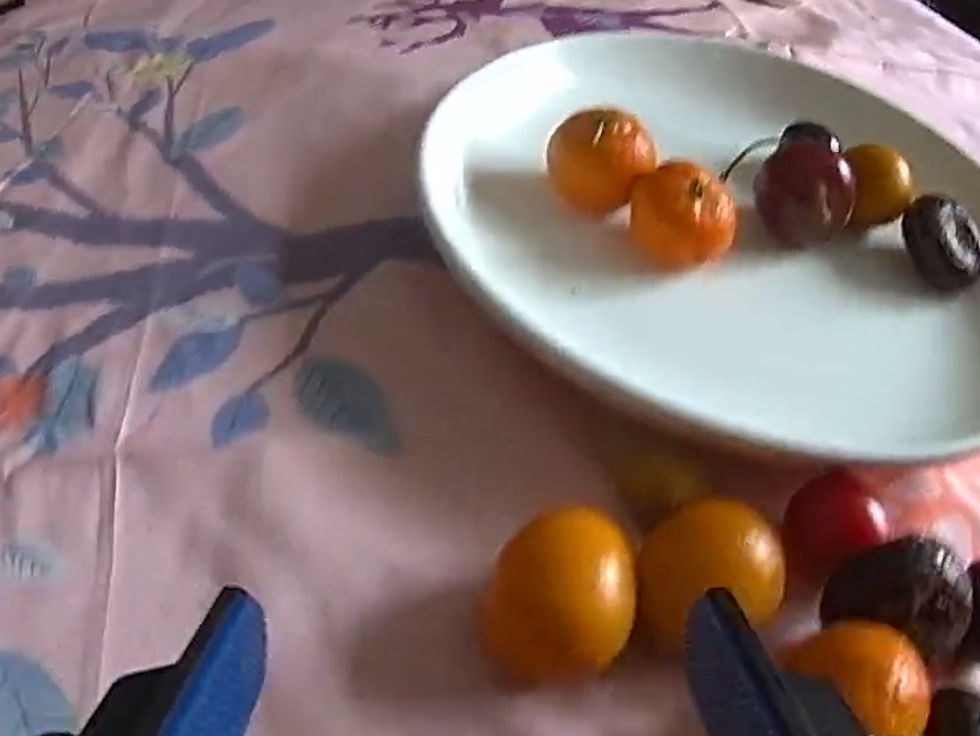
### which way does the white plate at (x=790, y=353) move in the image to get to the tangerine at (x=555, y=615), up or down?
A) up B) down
B) down

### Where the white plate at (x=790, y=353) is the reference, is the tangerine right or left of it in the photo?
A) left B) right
A) left

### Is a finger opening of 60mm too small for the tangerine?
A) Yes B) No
B) No

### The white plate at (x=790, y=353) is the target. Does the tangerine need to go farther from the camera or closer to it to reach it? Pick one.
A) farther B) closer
A) farther

